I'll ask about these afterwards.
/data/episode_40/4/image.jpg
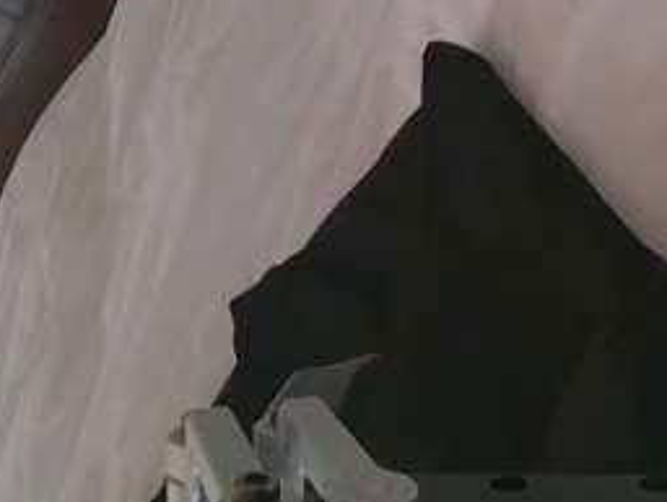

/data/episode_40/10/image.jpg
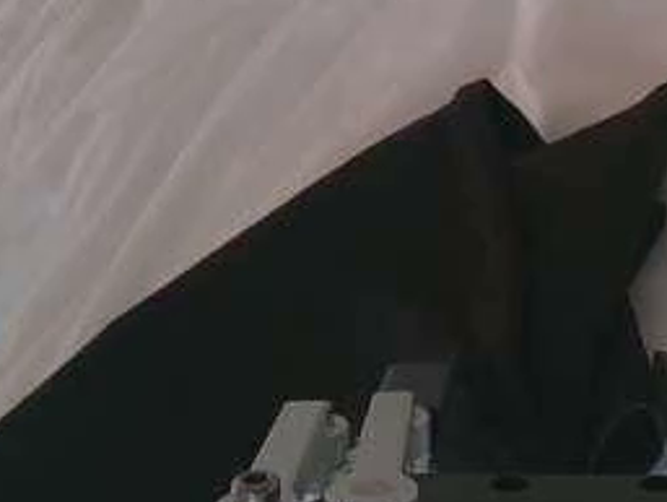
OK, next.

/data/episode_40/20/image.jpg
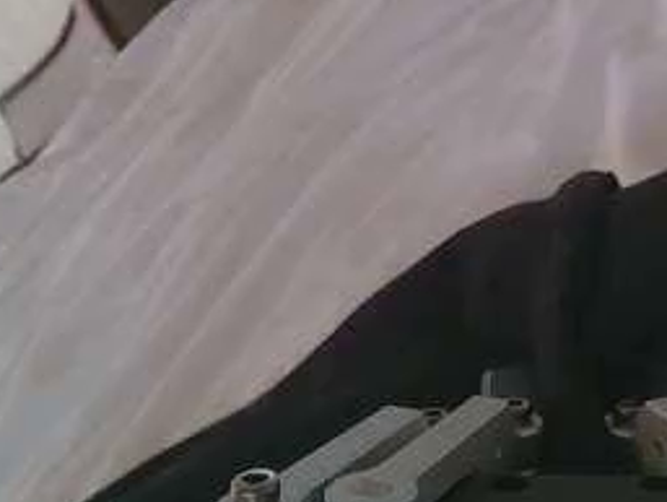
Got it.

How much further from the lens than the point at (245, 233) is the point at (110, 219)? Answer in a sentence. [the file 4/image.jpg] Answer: Relative to the camera, the point at (110, 219) is deeper than the point at (245, 233) by 0.299 meters.
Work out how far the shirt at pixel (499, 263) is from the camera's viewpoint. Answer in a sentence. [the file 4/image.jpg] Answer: The depth of the shirt at pixel (499, 263) is 0.336 meters.
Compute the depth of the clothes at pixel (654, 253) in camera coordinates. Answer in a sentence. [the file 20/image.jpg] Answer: The clothes at pixel (654, 253) appear at a camera distance of 0.223 meters.
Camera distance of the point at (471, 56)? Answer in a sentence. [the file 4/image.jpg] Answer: The camera is separated from the point at (471, 56) by 0.385 meters.
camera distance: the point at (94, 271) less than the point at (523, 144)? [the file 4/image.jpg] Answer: no
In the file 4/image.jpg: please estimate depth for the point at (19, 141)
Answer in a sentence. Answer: Judging by eye, the point at (19, 141) is 3.129 meters from the camera.
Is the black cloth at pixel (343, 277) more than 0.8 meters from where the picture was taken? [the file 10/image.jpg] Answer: no
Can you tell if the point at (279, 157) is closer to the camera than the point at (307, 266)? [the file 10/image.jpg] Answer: no
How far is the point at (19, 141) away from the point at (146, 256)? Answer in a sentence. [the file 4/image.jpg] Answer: The distance of the point at (19, 141) from the point at (146, 256) is about 2.577 meters.
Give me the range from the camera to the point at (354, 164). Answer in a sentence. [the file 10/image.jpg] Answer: The range from the camera to the point at (354, 164) is 0.337 meters.
